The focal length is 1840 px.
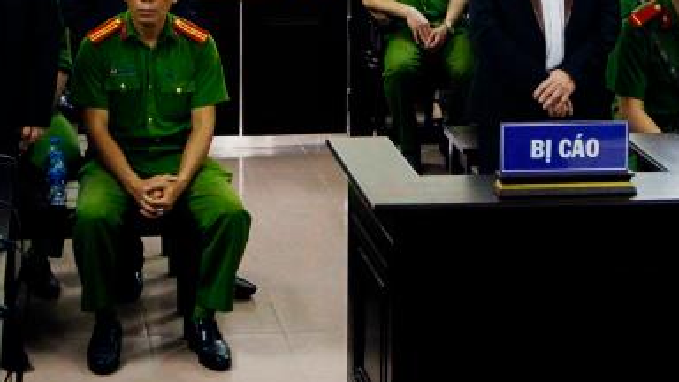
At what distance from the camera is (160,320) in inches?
227

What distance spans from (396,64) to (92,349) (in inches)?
106

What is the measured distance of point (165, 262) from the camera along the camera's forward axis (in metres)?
6.46

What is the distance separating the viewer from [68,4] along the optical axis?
6230mm

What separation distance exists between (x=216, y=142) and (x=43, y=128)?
316 centimetres

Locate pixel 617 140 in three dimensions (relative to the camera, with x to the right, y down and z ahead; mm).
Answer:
(594, -107, 3903)

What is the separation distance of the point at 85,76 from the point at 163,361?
0.87 meters

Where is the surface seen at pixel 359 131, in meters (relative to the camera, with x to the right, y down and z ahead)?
(0.09, -0.27, 8.33)

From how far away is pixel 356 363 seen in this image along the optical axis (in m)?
4.49

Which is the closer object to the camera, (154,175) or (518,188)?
(518,188)

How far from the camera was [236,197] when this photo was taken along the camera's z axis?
5.47m

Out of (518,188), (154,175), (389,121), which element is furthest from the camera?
(389,121)

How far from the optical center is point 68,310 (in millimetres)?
5886

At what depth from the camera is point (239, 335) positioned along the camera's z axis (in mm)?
5619

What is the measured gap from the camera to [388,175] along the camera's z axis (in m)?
4.10

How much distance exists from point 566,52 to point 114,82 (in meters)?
1.36

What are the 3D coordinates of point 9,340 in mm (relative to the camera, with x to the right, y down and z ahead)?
(-810, 367, 4614)

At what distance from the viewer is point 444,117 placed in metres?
7.79

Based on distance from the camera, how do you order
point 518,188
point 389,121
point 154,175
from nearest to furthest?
point 518,188 < point 154,175 < point 389,121

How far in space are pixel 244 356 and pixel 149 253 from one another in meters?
1.28

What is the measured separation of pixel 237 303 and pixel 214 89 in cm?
78

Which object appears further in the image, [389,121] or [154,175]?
[389,121]
